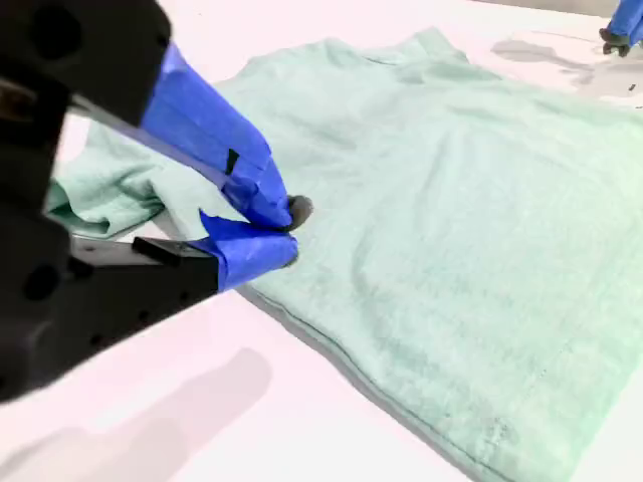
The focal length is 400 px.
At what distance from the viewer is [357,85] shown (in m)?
0.238

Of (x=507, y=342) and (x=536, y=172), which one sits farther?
(x=536, y=172)

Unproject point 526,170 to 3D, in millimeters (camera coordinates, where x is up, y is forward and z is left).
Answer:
(32, 164, -84)

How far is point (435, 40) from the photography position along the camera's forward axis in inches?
10.99

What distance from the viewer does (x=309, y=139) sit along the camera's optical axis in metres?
0.193

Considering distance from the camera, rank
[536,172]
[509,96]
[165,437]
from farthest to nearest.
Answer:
[509,96] → [536,172] → [165,437]

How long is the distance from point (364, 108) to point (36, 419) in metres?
0.191

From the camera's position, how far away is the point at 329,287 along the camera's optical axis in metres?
0.126

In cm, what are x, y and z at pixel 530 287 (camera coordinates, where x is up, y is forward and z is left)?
(-1.3, 12.2, -6.4)

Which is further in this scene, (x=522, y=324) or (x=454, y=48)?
(x=454, y=48)

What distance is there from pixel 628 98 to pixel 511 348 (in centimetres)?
18.8

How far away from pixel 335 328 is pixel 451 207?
70 millimetres

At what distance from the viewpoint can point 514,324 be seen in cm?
11.3

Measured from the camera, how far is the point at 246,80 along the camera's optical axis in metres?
0.246

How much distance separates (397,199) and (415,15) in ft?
0.823

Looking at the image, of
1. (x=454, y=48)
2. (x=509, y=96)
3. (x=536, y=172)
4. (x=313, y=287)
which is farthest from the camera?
(x=454, y=48)

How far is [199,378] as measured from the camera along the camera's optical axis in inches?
4.26

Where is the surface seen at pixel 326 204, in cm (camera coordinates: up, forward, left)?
(1.7, 15.6, -0.1)

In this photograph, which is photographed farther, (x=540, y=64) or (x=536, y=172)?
(x=540, y=64)

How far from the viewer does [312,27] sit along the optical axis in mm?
328

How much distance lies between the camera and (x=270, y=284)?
5.02 inches

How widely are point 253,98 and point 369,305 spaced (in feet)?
0.515

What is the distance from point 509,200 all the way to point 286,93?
0.141 meters
